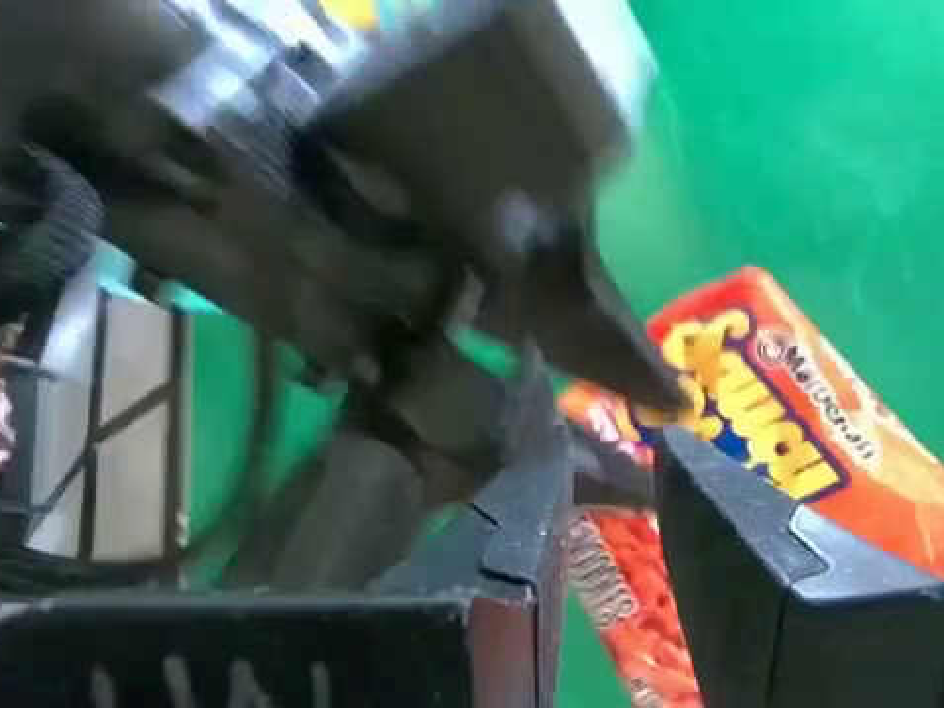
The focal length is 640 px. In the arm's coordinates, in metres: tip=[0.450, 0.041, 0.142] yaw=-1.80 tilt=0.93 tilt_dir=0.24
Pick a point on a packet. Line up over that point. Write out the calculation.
Packet: at (826, 463)
Spot straight below the gripper: (801, 558)
Gap right in the image ~ 0.019 m
Gap up in the image ~ 0.020 m
Image right, in the arm's axes = (cos(yaw), sin(yaw)) = (cos(-1.80), sin(-1.80)) = (-0.227, -0.974)
Image up, in the arm's axes = (-sin(yaw), cos(yaw)) = (0.974, -0.227)
Move = gap right * image right + gap up * image up = 0.019 * (-0.227, -0.974) + 0.020 * (0.974, -0.227) = (0.015, -0.023) m
Goal = tip + move = (0.450, 0.041) + (0.015, -0.023) = (0.465, 0.018) m
Length of the move = sqrt(0.015**2 + (-0.023)**2) = 0.027 m
Already lined up (within 0.02 m)? 0.027 >= 0.02, so no
